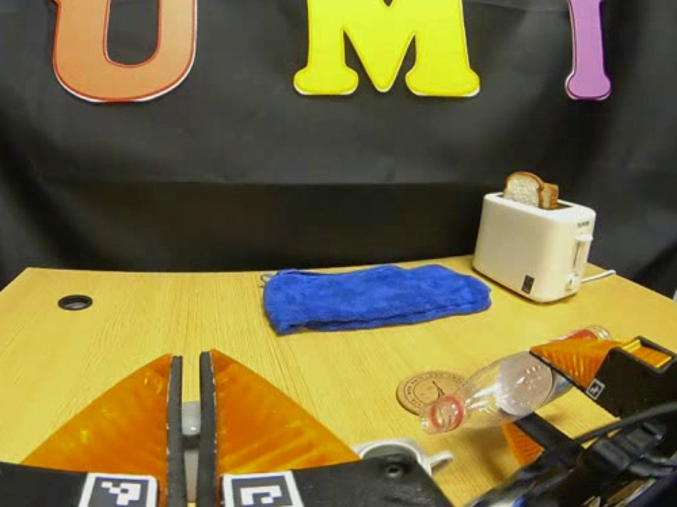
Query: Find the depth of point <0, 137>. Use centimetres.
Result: I'd estimate 55.5 cm.
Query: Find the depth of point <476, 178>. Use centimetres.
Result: I'd estimate 76.6 cm.
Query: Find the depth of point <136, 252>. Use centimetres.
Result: I'd estimate 68.6 cm.
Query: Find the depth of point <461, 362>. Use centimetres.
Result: I'd estimate 50.7 cm.
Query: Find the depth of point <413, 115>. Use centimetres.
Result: I'd estimate 70.8 cm.
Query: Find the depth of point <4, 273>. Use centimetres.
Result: I'd estimate 64.4 cm.
